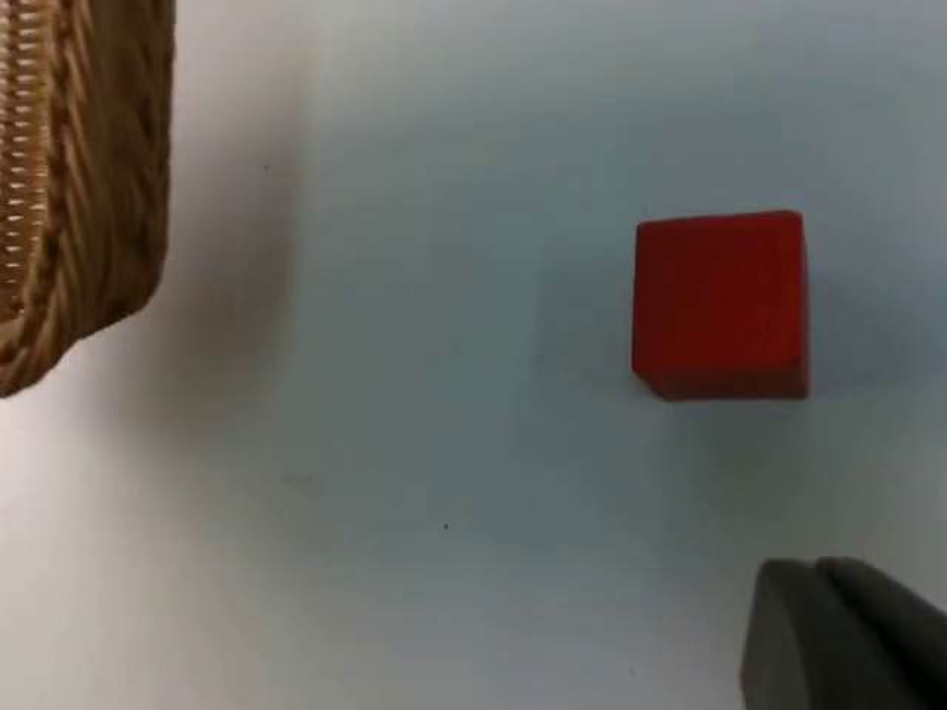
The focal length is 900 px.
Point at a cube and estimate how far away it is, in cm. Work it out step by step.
Position in the image: (721, 303)
Edges: (717, 214), (720, 398)
Size in the image = √((720 - 717)² + (398 - 214)²) = 184 px
Actual size ≈ 6.1 cm
Distance from the camera = focal length × actual size / size in the image = 900 × 6.1 / 184 = 29.8 cm
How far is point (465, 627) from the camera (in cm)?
33.3
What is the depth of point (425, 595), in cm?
34.3
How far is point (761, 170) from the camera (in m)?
0.337
